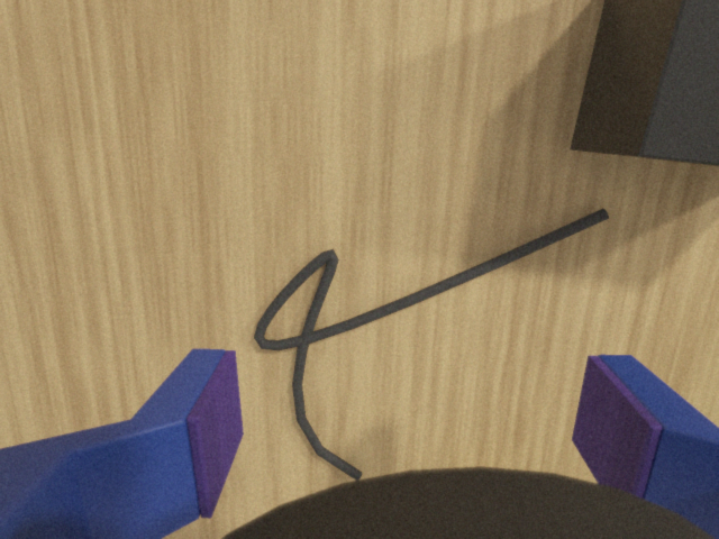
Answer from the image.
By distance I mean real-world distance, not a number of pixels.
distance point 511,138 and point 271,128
3.1 inches or so.
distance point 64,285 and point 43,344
1.1 inches or so.
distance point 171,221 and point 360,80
3.2 inches or so.
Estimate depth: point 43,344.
7.1 inches or so.
